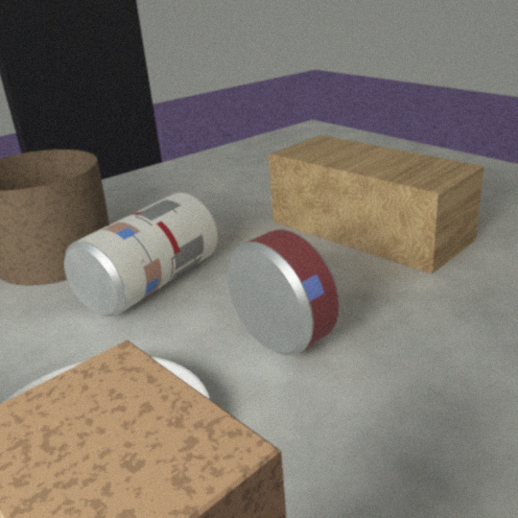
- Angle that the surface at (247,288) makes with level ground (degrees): 90
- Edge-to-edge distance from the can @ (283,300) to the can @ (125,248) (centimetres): 7.4
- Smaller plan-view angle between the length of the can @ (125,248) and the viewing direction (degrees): 37
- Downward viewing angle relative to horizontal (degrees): 27
